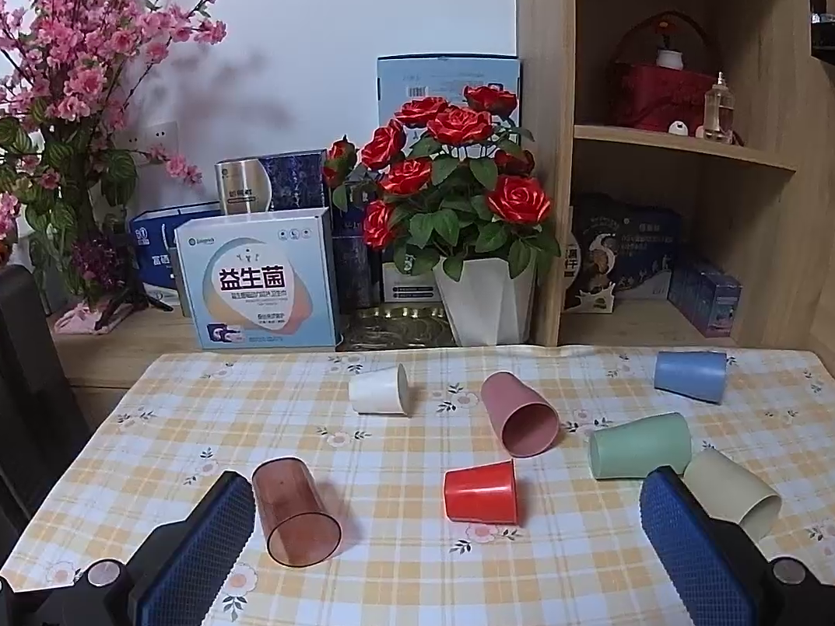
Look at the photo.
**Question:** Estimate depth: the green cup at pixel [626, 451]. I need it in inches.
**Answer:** Roughly 18.6 in from the viewpoint.

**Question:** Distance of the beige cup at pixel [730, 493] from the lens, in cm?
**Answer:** About 39.0 cm.

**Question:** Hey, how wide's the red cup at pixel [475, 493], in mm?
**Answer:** Best guess: 67 mm.

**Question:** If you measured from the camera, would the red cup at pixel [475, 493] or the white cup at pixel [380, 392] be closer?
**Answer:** That would be the red cup.

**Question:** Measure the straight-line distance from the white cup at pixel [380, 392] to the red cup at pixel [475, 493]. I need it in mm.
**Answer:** Around 206 mm, point to point.

